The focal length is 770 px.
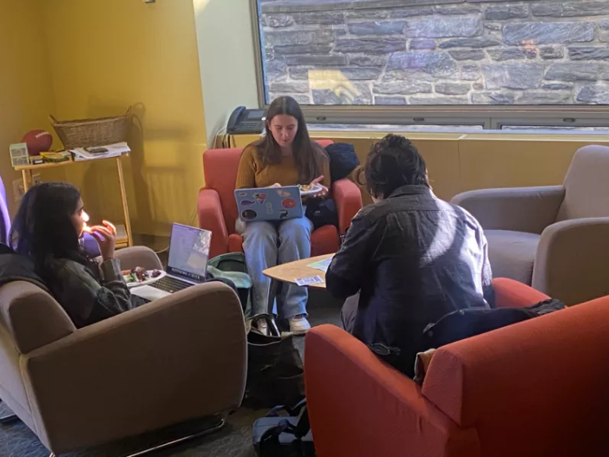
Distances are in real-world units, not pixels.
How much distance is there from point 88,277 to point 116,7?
271 cm

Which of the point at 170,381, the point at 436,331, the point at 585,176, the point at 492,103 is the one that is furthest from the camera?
the point at 492,103

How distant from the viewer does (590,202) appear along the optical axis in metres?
3.33

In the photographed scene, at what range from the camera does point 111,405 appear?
242 cm

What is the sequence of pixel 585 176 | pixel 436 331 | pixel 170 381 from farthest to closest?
pixel 585 176 → pixel 170 381 → pixel 436 331

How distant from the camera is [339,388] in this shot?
210cm

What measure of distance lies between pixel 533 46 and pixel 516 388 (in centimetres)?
287

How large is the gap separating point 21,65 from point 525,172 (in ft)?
10.2

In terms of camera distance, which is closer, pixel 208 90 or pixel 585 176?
pixel 585 176

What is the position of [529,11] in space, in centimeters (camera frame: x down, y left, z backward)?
(-115, -119, -406)

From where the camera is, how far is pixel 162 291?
271cm

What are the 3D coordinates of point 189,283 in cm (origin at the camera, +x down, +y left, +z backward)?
(20, 42, -280)

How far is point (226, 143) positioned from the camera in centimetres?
458

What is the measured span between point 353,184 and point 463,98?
3.18 ft

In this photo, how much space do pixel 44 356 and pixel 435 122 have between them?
284cm

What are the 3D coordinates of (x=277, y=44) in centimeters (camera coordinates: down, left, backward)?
(-117, 17, -487)

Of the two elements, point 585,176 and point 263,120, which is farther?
point 263,120

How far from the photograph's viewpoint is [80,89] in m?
4.94

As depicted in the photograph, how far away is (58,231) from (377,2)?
8.97 feet

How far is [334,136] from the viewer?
441cm

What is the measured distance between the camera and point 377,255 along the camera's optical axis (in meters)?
2.18

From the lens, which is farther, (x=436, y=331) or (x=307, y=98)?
(x=307, y=98)

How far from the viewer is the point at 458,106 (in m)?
4.37
